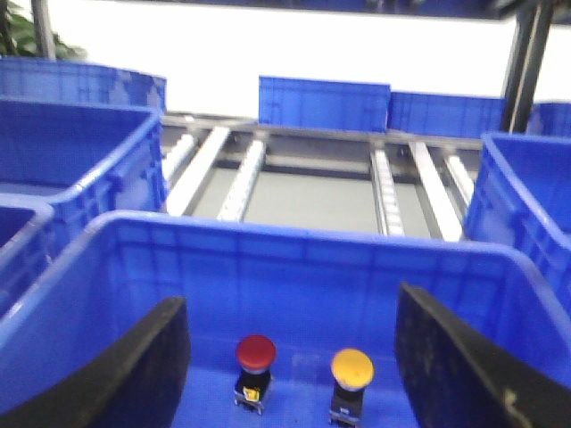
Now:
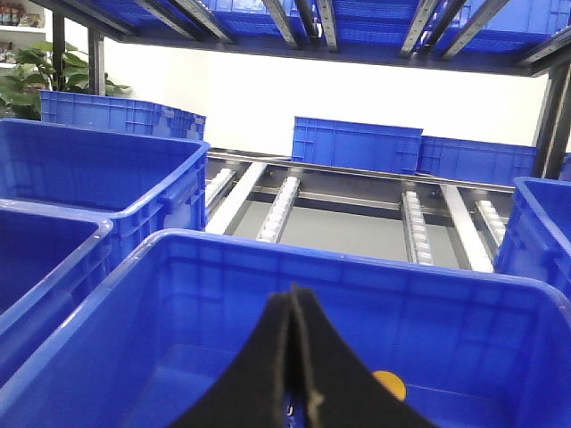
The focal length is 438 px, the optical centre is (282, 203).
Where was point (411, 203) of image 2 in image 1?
[380, 164]
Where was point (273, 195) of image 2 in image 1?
[238, 162]
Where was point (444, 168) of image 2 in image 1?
[414, 124]
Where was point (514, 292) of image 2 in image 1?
[481, 259]
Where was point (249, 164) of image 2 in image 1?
[210, 130]
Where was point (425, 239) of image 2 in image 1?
[394, 201]
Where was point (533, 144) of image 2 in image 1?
[502, 95]
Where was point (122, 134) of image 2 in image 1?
[69, 104]
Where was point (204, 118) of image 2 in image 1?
[165, 80]
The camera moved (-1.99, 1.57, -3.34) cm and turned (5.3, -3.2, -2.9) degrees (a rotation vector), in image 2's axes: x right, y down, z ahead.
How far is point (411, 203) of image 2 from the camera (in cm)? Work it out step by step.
In image 1: (380, 164)
Lens distortion: small
With the camera's turn undone = (380, 164) rotated by (-5.3, 3.2, 2.9) degrees = (407, 210)
Parallax in y = 210 − 203 = 7 px, too small to triangulate
Estimated depth ≈ 106.9 cm
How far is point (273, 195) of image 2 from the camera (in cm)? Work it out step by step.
In image 1: (238, 162)
Lens distortion: small
With the camera's turn undone = (238, 162) rotated by (-5.3, 3.2, 2.9) degrees = (264, 201)
Parallax in x = 264 − 273 = -9 px, too small to triangulate
Estimated depth ≈ 113.7 cm
